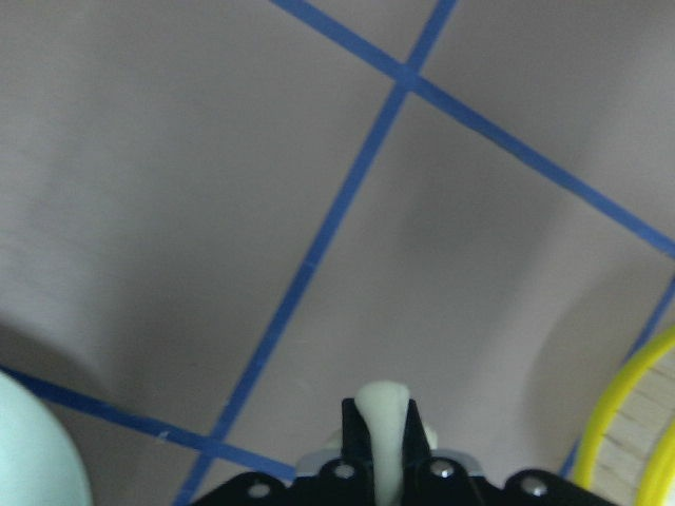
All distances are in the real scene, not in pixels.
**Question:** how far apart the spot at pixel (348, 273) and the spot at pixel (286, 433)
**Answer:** 10.5 centimetres.

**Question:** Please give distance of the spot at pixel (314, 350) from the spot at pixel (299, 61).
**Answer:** 16.3 centimetres.

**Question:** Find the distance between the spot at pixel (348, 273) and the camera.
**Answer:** 28.6 centimetres.

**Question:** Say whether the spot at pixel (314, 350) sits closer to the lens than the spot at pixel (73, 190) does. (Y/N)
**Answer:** N.

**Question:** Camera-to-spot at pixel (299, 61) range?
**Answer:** 25.8 centimetres.

